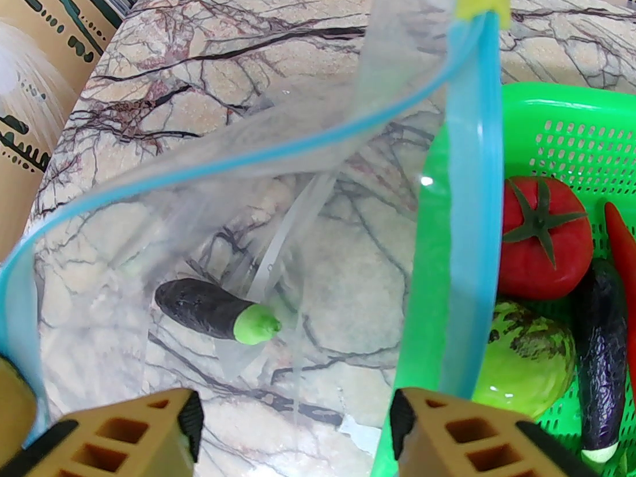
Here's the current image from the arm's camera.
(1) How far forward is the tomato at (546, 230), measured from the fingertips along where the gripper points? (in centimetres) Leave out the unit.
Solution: 8.4
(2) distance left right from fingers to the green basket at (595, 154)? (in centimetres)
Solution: right by 17.8
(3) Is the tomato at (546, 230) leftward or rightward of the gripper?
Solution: right
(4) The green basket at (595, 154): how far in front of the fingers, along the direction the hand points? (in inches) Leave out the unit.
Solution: 4.4
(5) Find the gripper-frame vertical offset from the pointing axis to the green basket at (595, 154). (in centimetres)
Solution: up by 2.0
